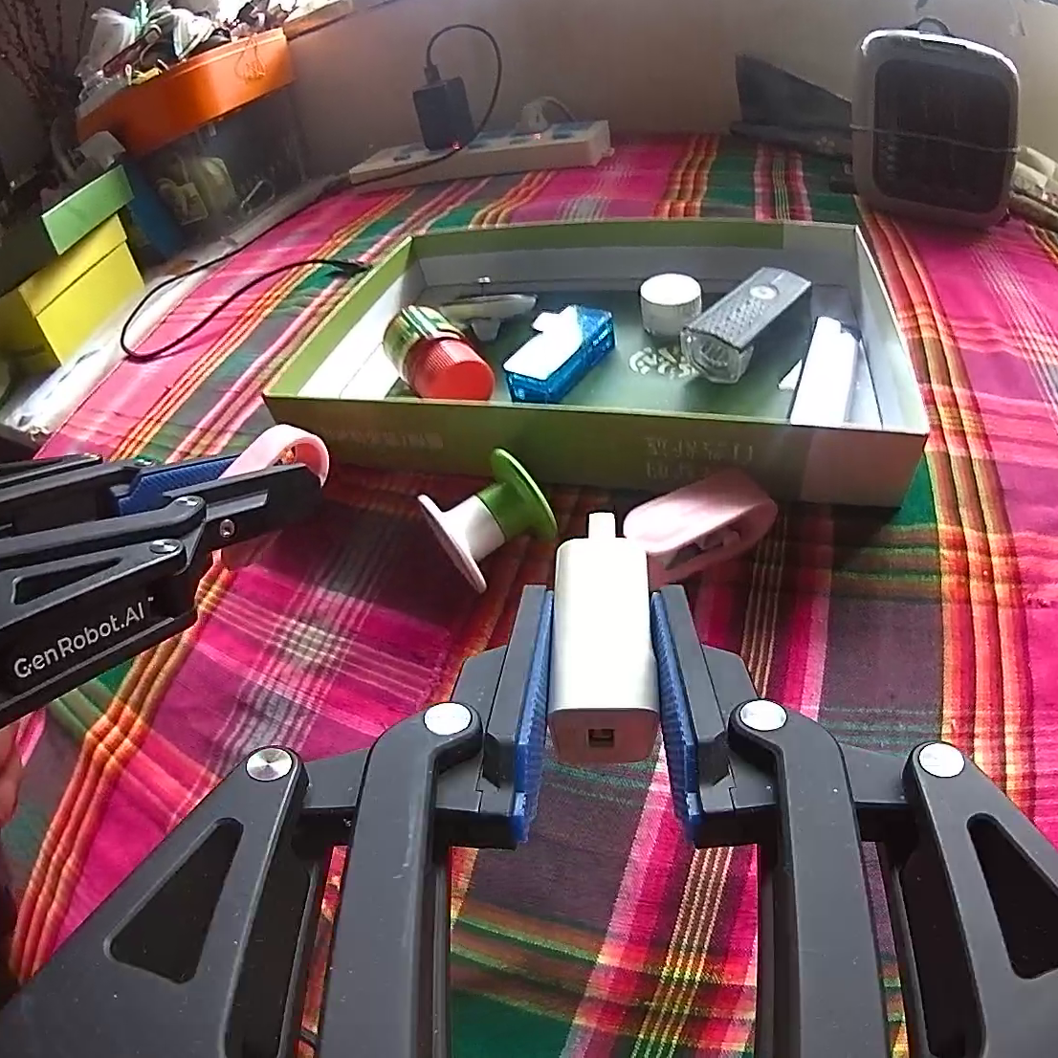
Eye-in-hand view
After a quarter turn to the right, which edge would the green box at (809,459) be closer to, the bottom or top?

Bottom.

Where would the green box at (809,459) land, bottom or top, once the image is given a quarter-turn counterclockwise?

Top.

